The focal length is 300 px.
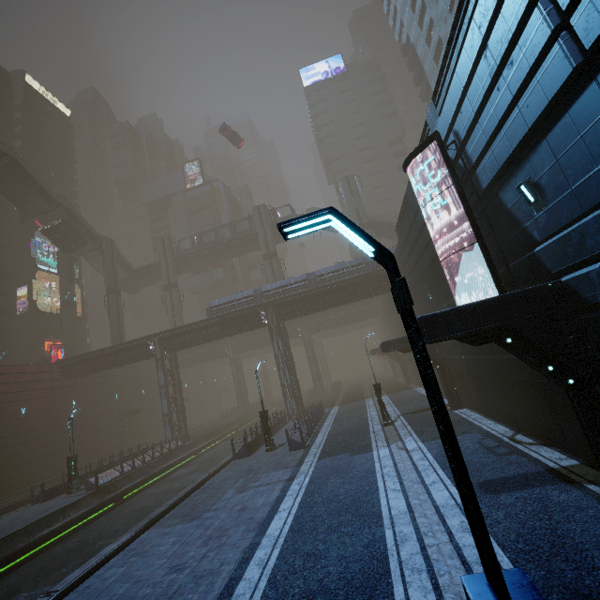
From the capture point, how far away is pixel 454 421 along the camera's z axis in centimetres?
1570

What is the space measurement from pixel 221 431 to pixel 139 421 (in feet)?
52.0

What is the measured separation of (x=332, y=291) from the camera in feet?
101

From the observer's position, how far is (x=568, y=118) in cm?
607

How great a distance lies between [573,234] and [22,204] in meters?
53.7

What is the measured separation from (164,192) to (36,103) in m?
25.3

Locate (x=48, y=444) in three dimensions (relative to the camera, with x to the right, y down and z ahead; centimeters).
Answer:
(-2681, 1543, 3195)

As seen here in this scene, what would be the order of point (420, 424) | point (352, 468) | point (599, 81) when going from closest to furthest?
point (599, 81) < point (352, 468) < point (420, 424)

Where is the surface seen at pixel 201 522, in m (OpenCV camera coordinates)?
(-3.60, 8.09, 10.91)

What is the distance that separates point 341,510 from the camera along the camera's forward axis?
923 cm

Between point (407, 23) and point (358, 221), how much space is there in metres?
28.9

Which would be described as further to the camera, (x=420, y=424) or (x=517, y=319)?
(x=420, y=424)

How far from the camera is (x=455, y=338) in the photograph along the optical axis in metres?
7.54

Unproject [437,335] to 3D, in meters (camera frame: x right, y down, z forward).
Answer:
(3.43, 0.88, 7.49)

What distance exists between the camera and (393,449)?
13.6 metres

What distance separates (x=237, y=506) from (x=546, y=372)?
442 inches

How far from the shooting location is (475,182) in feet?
31.9

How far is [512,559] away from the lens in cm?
571

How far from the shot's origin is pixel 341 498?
10055 millimetres

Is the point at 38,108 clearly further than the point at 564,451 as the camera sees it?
Yes

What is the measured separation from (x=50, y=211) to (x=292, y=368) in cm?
3764

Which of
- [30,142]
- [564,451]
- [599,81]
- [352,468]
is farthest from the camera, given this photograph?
[30,142]

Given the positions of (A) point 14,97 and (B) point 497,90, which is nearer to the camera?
(B) point 497,90
